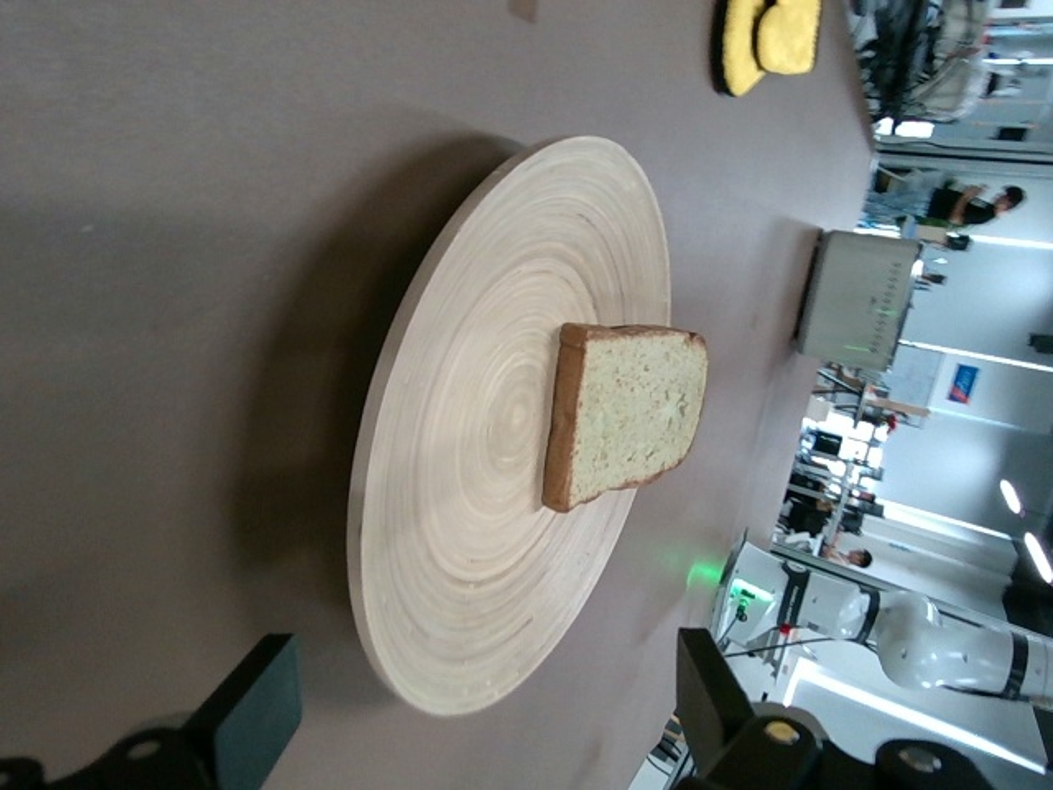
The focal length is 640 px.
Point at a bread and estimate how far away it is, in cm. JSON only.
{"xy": [630, 382], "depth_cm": 40.7}
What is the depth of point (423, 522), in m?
0.29
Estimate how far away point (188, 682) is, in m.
0.23
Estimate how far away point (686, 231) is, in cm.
56.2
